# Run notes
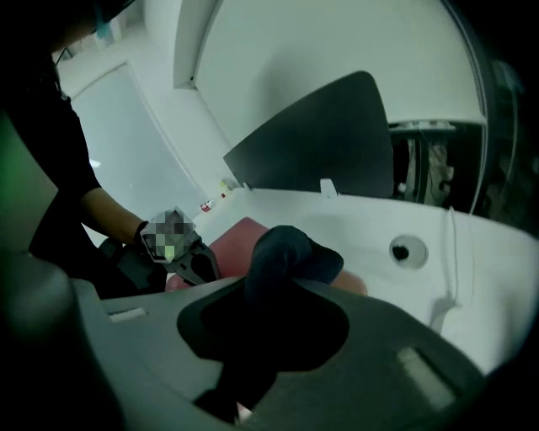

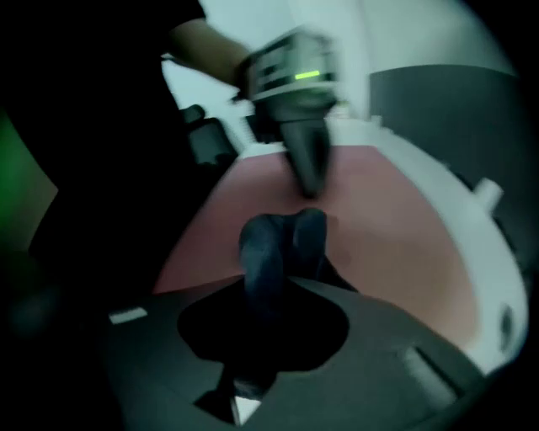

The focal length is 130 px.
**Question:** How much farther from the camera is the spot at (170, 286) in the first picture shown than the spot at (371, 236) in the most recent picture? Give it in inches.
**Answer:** 9.9 inches.

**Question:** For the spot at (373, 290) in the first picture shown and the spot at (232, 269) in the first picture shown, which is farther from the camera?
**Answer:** The spot at (232, 269) in the first picture shown.

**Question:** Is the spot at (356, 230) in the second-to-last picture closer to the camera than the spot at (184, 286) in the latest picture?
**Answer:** No.

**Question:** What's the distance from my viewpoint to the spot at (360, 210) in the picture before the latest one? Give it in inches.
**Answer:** About 9.8 inches.

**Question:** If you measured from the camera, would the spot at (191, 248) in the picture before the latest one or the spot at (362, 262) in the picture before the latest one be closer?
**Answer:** The spot at (362, 262) in the picture before the latest one.

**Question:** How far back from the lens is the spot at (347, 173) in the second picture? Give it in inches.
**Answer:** About 8.2 inches.

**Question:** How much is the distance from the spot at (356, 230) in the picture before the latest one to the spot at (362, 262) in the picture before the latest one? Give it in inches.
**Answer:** About 2.8 inches.

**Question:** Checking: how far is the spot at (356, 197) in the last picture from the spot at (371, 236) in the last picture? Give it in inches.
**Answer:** About 2.7 inches.

